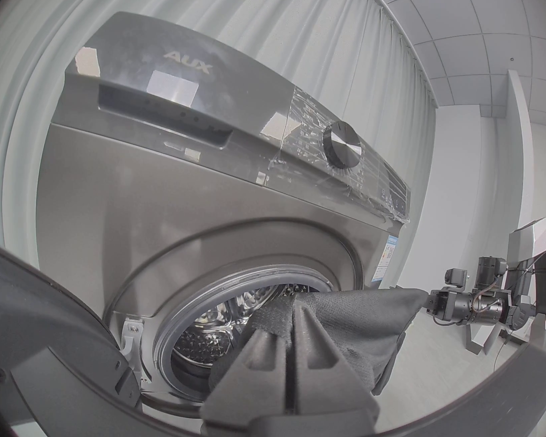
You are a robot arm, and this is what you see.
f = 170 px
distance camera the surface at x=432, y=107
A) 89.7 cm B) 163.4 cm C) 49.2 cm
B) 163.4 cm
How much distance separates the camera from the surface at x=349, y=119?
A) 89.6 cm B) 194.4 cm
A) 89.6 cm
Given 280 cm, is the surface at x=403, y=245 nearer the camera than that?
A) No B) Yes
B) Yes
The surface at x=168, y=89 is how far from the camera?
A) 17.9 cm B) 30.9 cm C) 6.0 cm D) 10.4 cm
D) 10.4 cm
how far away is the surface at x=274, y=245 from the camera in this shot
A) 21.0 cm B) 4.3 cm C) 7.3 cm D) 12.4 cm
A) 21.0 cm
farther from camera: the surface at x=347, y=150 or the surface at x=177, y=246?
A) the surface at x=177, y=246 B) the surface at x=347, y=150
B) the surface at x=347, y=150
